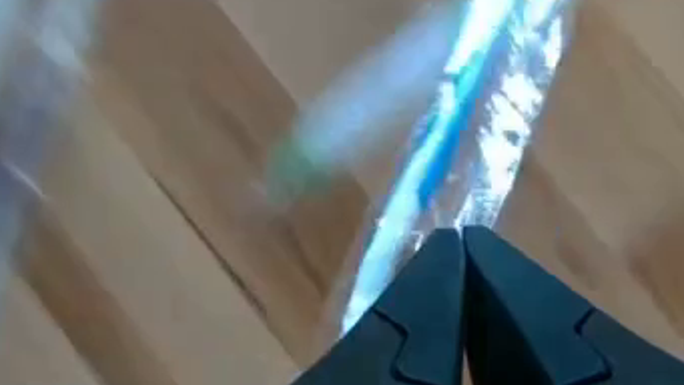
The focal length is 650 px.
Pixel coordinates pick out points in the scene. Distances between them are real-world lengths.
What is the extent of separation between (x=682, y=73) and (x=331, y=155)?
0.344 ft

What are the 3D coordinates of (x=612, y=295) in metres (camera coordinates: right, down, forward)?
(0.076, 0.029, 0.179)

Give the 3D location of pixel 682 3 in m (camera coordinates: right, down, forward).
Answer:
(0.101, -0.056, 0.179)

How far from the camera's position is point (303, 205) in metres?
0.184

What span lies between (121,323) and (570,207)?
0.128 metres

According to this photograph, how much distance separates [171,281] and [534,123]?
0.110 meters

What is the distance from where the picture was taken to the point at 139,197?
0.614 ft

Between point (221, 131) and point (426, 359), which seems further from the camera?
point (221, 131)

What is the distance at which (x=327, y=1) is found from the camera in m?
0.185

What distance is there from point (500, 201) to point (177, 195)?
0.090 m

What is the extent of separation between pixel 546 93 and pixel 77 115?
13.2cm

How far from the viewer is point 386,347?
6.6 centimetres

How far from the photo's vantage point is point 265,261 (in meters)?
0.185

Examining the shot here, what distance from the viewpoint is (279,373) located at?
0.184 metres

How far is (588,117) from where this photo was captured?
180 mm

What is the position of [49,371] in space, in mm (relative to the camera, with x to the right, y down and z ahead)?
(-78, 48, 187)

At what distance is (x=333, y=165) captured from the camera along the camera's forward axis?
0.184 metres

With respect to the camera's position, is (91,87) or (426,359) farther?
(91,87)

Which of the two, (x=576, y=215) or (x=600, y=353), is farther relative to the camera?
(x=576, y=215)

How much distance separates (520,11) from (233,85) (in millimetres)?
85

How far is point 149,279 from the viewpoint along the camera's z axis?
18.6 cm
